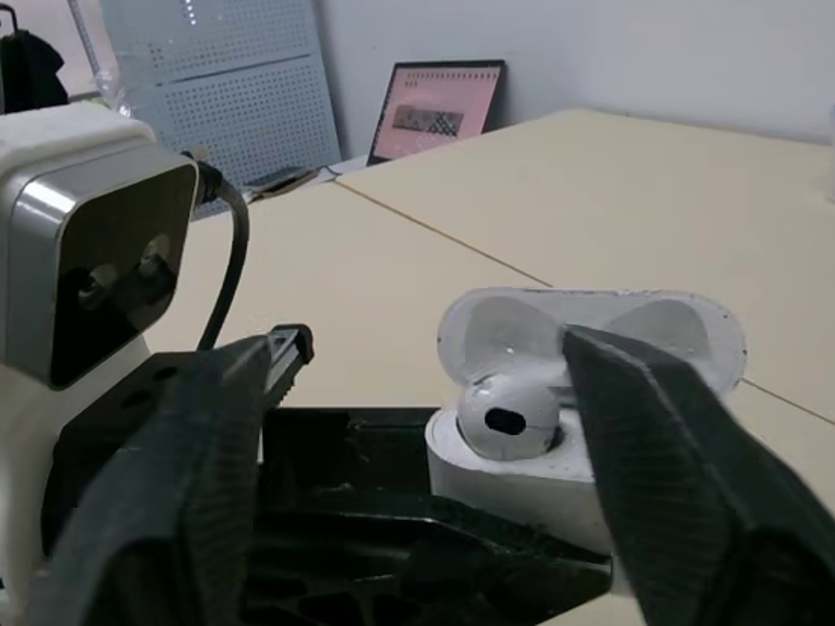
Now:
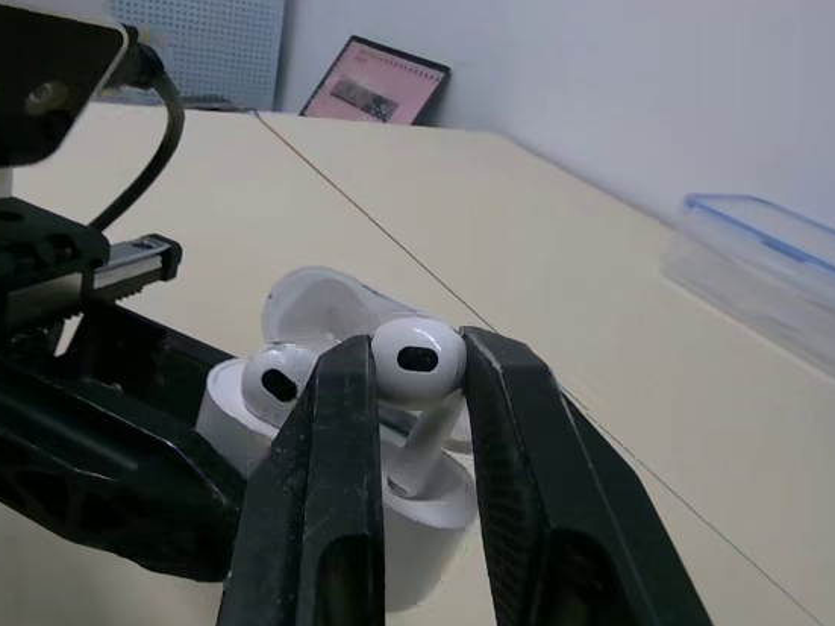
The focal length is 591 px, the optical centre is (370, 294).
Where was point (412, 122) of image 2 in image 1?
[483, 128]
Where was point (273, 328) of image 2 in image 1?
moved
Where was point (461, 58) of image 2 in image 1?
[512, 48]
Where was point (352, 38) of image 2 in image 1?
[396, 66]
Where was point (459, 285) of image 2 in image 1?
[596, 293]
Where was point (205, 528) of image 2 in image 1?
on the gripper
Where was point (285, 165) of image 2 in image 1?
[373, 221]
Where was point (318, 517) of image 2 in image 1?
on the gripper
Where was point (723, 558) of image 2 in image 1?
out of view
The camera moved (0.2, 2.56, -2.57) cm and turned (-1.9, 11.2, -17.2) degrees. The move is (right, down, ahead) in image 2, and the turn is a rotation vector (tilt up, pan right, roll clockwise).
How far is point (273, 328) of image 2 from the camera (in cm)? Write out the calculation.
Match in image 1: it moved, so can't triangulate
Depth ≈ 10.6 cm
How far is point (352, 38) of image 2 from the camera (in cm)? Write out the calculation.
Match in image 1: (396, 66)
Lens distortion: small
Corrected for the turn = (396, 66) rotated by (1.9, -11.2, 17.2) degrees = (352, 44)
Shift in y = 44 - 38 = 6 px, too small to triangulate
Depth ≈ 116.5 cm
